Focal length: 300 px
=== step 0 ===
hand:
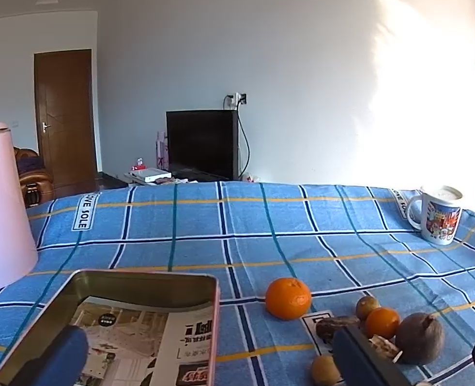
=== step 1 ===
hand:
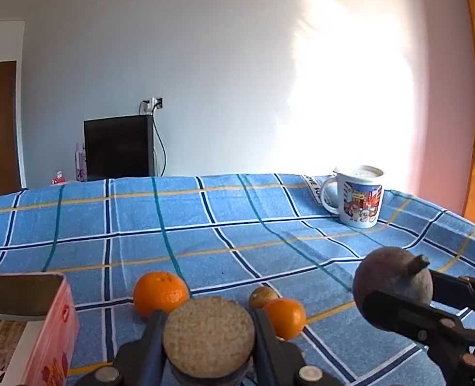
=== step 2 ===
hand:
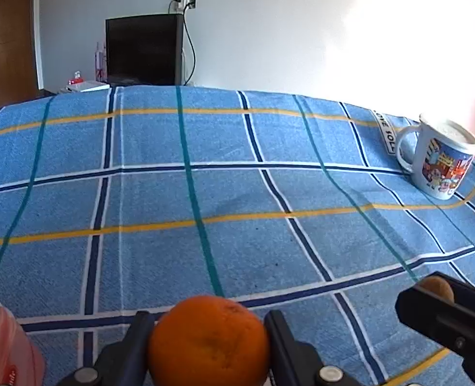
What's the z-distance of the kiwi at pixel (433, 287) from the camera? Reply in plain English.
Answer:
The kiwi at pixel (433, 287) has a depth from the camera of 11.5 centimetres.
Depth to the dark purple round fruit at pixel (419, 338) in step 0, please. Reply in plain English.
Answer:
The estimated depth of the dark purple round fruit at pixel (419, 338) in step 0 from the camera is 19.4 centimetres.
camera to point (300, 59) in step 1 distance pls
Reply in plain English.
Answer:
From the look of it, point (300, 59) in step 1 is 123.5 centimetres from the camera.
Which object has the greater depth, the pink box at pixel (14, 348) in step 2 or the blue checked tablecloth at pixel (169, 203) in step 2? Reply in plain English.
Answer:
Given the pink box at pixel (14, 348) in step 2 and the blue checked tablecloth at pixel (169, 203) in step 2, the farther one from the lens is the blue checked tablecloth.
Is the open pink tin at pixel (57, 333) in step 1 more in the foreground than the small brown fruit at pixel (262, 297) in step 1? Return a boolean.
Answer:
True
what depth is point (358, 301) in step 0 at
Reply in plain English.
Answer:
The estimated depth of point (358, 301) in step 0 from the camera is 28.0 centimetres.
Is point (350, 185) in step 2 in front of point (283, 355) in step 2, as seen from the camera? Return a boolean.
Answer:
False
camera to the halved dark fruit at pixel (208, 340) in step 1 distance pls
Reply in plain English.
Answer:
The depth of the halved dark fruit at pixel (208, 340) in step 1 is 9.3 centimetres.
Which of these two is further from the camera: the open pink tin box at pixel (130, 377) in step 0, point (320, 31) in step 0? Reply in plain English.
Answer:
Between point (320, 31) in step 0 and the open pink tin box at pixel (130, 377) in step 0, the one that lies farther from the camera is point (320, 31) in step 0.
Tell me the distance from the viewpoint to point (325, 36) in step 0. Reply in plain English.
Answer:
From where the picture was taken, point (325, 36) in step 0 is about 132.3 centimetres away.
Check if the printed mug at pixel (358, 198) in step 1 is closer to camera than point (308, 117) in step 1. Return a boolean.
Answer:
True
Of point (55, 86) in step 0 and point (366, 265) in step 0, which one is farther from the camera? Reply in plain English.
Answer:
Seen from the camera, of point (366, 265) in step 0 and point (55, 86) in step 0 the further one is point (55, 86) in step 0.
